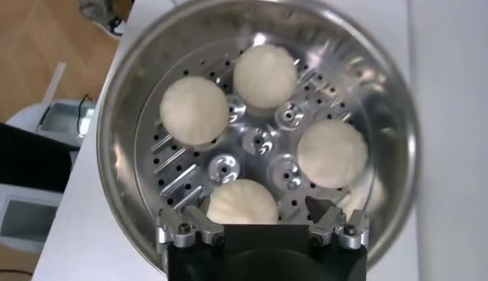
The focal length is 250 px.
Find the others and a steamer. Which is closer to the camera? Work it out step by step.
Others: at (264, 75), depth ≈ 27.8 cm
Steamer: at (122, 114), depth ≈ 24.7 cm
Compare the depths: 24.7 < 27.8
Answer: steamer
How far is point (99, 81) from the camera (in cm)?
130.1
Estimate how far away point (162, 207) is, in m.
0.268
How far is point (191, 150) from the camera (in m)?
0.288
